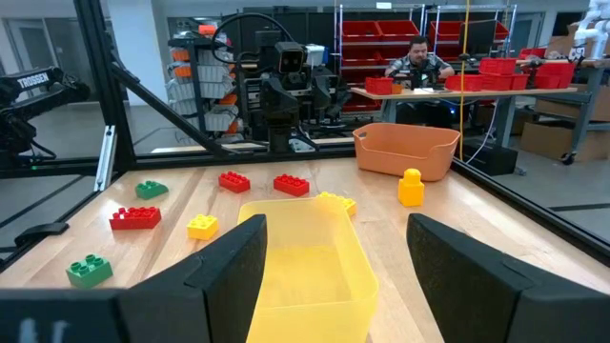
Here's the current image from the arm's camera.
true width of the yellow block at (x=202, y=228) ... 39 millimeters.
closest between the red block at (x=291, y=185) and the yellow bin ... The yellow bin.
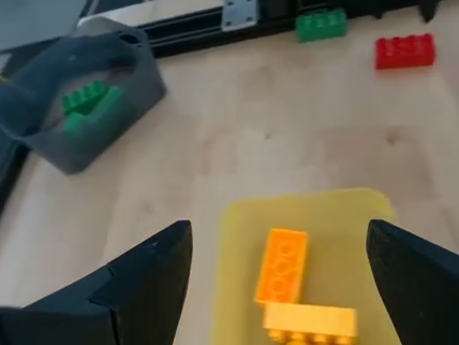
true width of the red block at (x=402, y=53) ... 33 millimeters.
closest between the yellow bin and the green block at (x=320, y=26) ... The yellow bin.
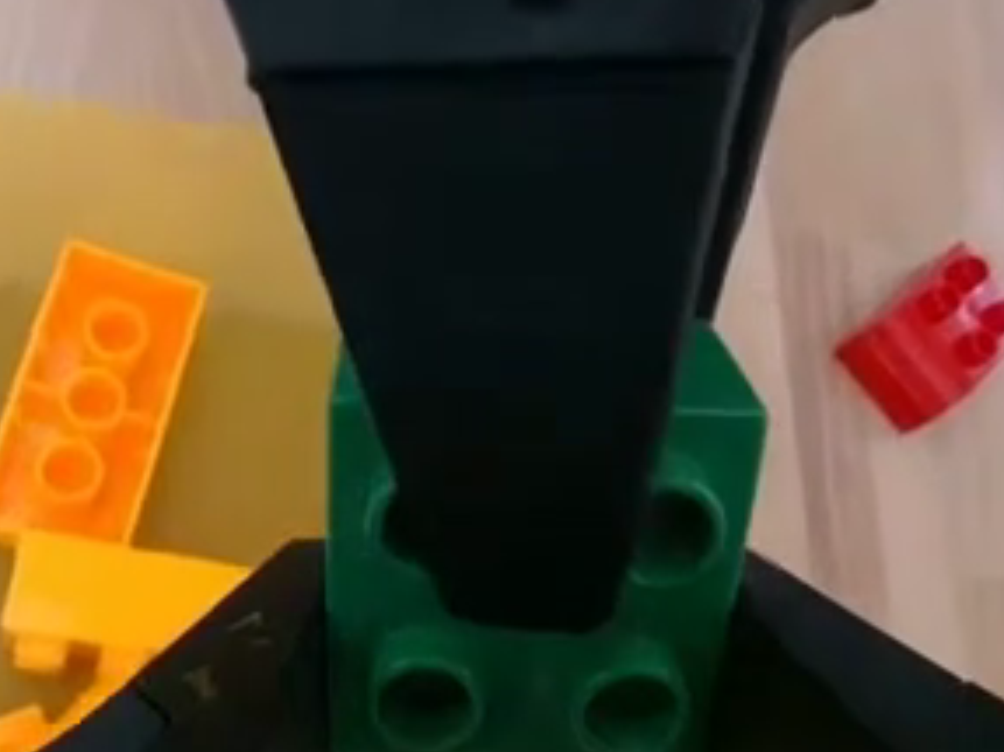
closest between the green block at (x=477, y=704) and the red block at (x=928, y=348) ... The green block.
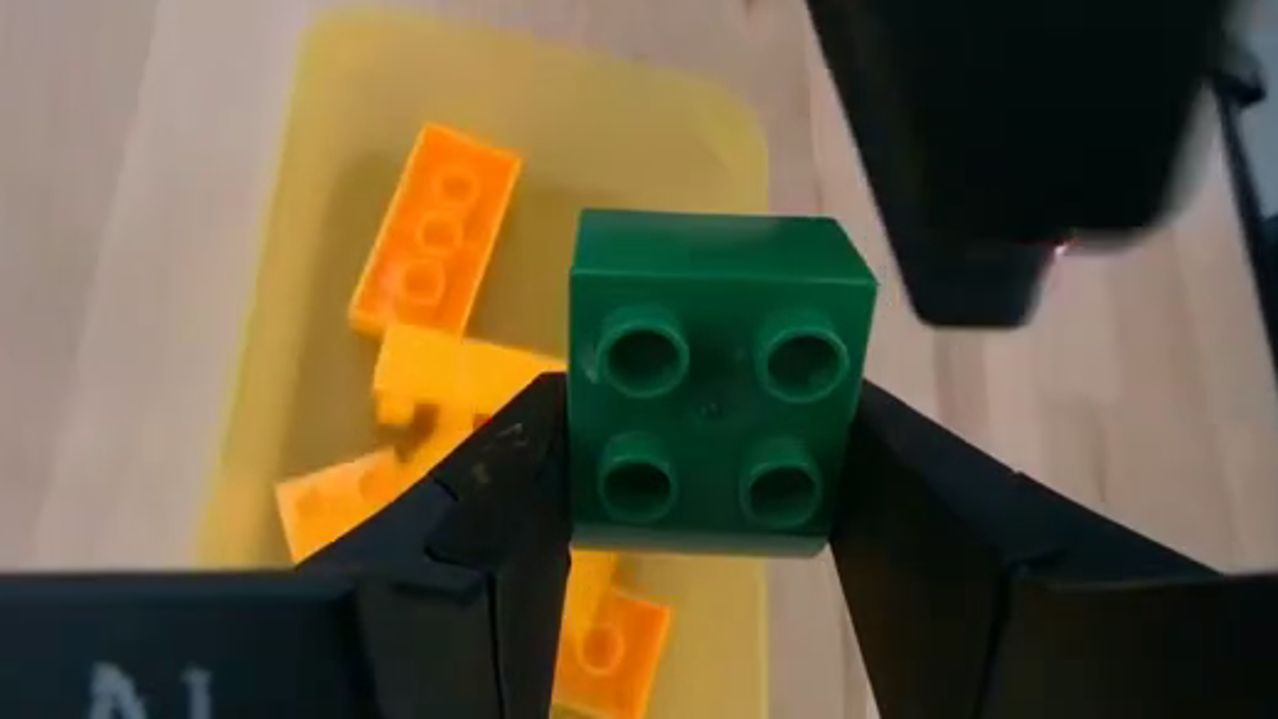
closest between the green block and the yellow bin ... The green block.
